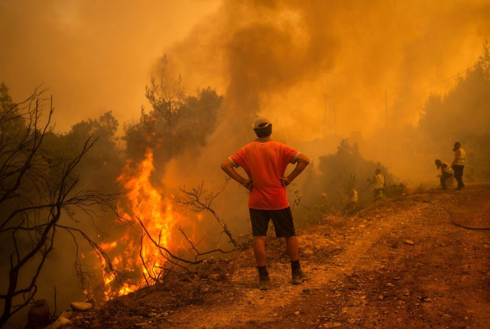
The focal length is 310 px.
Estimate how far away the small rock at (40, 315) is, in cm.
333.6
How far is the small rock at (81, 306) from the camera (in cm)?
352.0
